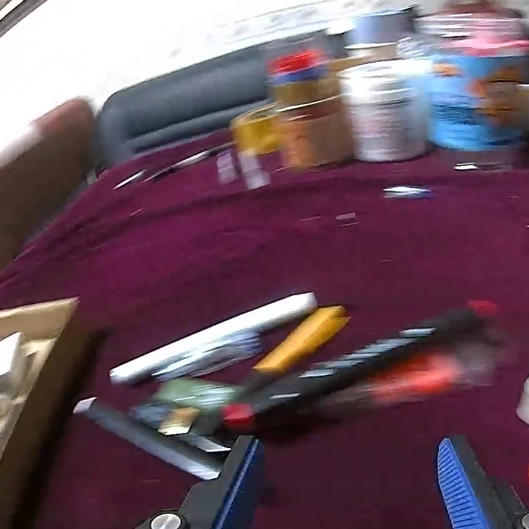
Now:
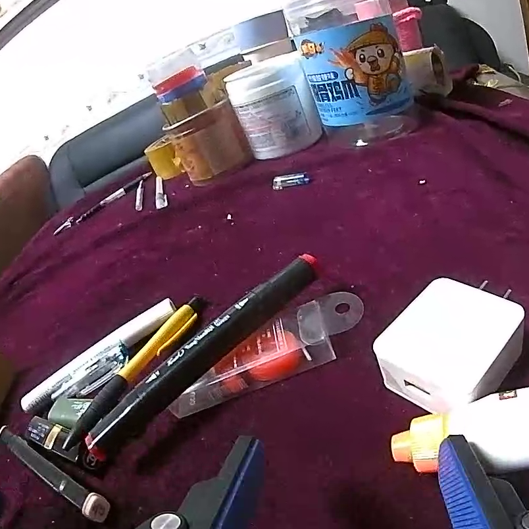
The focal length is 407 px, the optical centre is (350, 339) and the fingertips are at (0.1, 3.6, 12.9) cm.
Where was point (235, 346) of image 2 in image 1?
[394, 362]
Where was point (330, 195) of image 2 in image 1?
[456, 220]
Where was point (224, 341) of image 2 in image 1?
[393, 358]
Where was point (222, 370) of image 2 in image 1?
[373, 380]
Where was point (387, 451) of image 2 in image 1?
[524, 475]
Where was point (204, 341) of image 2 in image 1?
[382, 356]
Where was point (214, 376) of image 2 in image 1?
[365, 385]
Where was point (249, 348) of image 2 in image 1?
[403, 365]
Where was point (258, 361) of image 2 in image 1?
[412, 379]
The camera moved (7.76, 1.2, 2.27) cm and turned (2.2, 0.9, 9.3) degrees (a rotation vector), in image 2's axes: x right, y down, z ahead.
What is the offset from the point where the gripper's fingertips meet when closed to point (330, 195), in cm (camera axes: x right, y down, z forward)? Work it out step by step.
Match in image 1: (456, 220)
Lens distortion: small
With the camera's turn undone = (456, 220) rotated by (-2.2, -0.9, -9.3) degrees = (429, 222)
Parallax in x = 429 - 330 = 99 px
Pixels from centre = 429 - 350 = 79 px
Depth = (focal length × move right - pixels from centre × move ahead) / parallax = (407 × 7.76 - 79 × 2.27) / 99 = (3158.32 - 179.33) / 99 = 2978.99 / 99 = 30.1 cm
Right of the camera ≈ -1.5 cm
Down from the camera ≈ -11.2 cm
Offset = (right, down, depth) - fingertips = (-1.5, -11.2, 30.1) - (0.1, 3.6, 12.9) = (-1.6, -14.8, 17.2) cm
Between the fingers? no
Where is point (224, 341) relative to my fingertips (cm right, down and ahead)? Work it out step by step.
Match in image 1: (393, 358)
Lens distortion: small
With the camera's turn undone = (393, 358) rotated by (-2.2, -0.9, -9.3) degrees = (390, 367)
Parallax in x = 390 - 224 = 166 px
Pixels from centre = 390 - 350 = 40 px
Depth = (focal length × move right - pixels from centre × move ahead) / parallax = (407 × 7.76 - 40 × 2.27) / 166 = (3158.32 - 90.8) / 166 = 3067.52 / 166 = 18.5 cm
Right of the camera ≈ -5.9 cm
Down from the camera ≈ 0.1 cm
Offset = (right, down, depth) - fingertips = (-5.9, 0.1, 18.5) - (0.1, 3.6, 12.9) = (-6.0, -3.5, 5.6) cm
Between the fingers? no
